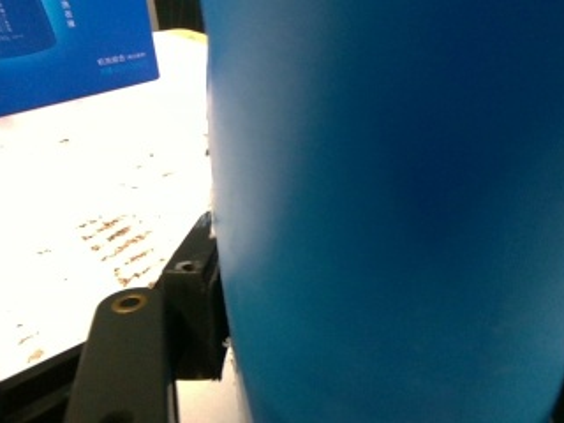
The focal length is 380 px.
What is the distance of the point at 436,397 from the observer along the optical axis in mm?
55

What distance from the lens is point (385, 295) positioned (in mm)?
49

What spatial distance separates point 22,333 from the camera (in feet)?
0.520

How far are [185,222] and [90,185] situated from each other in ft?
0.257

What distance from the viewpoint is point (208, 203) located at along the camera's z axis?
229mm

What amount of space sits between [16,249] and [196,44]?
1.400 feet

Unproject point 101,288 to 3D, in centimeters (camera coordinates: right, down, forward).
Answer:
(-8.1, 3.5, 17.7)

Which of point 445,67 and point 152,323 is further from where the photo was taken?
point 152,323

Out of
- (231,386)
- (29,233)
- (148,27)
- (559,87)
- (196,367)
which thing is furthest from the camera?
(148,27)

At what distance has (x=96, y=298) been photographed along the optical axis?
0.564 ft

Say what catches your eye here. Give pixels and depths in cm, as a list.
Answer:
- blue box (34,53): 33.0 cm

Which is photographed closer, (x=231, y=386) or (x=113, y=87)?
(x=231, y=386)

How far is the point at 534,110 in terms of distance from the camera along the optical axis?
0.121 feet

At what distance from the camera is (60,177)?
256 mm

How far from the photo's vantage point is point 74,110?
1.141 feet

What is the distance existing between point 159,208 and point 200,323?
0.157 metres

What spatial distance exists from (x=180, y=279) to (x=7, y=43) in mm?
342

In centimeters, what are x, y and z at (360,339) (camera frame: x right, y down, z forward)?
(1.1, 1.8, 5.3)
